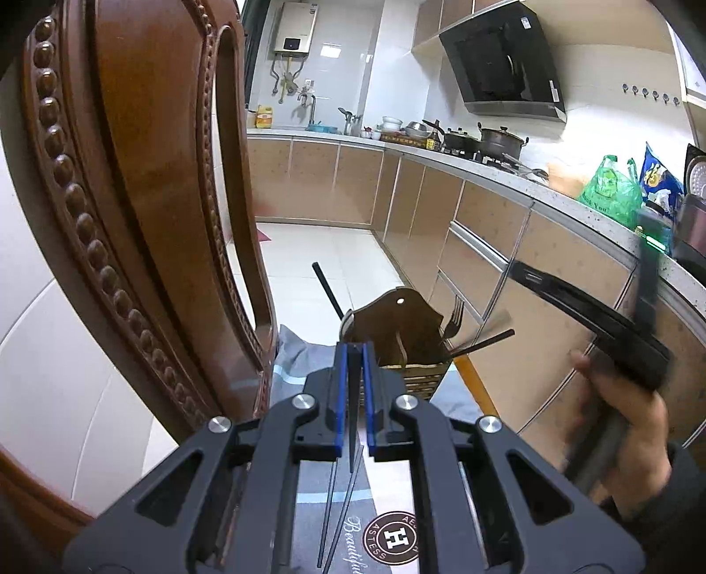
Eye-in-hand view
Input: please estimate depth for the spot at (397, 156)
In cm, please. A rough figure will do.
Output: 176 cm
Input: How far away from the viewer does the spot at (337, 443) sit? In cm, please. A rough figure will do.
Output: 6 cm
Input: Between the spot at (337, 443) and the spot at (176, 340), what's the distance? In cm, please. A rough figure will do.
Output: 13 cm
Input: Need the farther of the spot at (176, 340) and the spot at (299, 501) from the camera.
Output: The spot at (299, 501)
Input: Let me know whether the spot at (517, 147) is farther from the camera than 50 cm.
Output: Yep
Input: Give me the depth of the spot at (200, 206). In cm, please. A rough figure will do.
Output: 20 cm
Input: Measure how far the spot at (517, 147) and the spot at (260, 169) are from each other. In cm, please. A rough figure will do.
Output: 182 cm
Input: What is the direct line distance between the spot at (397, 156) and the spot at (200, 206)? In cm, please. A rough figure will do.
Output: 182 cm
